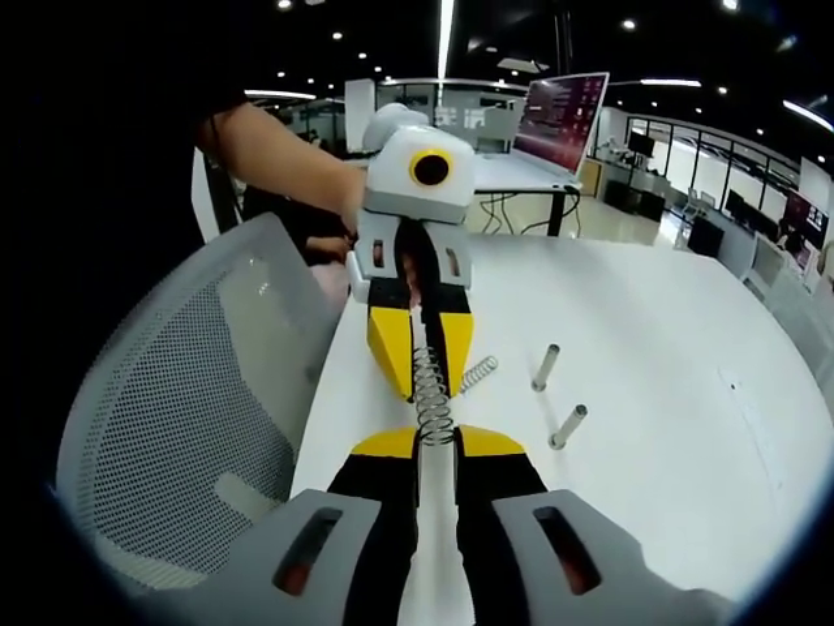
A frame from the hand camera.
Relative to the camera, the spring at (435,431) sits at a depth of 12 cm.
